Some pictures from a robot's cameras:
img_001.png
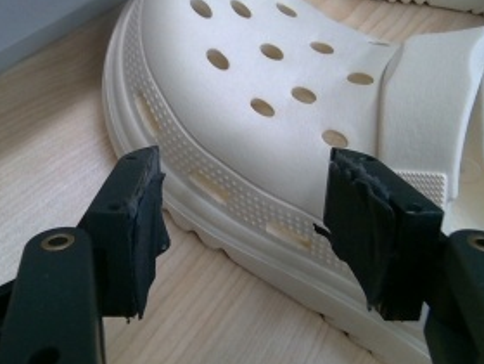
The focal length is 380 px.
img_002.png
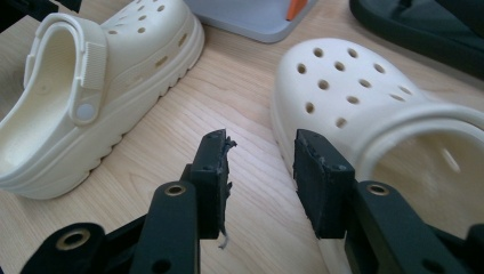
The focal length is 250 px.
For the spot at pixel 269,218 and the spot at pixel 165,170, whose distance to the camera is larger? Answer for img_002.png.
spot at pixel 165,170
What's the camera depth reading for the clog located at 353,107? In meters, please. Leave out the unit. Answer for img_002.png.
0.153
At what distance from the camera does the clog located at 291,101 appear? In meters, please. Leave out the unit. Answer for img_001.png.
0.139
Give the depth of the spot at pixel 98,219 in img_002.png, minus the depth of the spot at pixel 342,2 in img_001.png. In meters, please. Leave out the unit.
-0.063
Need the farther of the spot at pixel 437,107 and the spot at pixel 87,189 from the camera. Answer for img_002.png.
spot at pixel 87,189
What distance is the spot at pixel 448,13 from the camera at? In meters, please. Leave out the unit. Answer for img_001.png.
0.337
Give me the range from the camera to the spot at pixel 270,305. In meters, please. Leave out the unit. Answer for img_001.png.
0.179
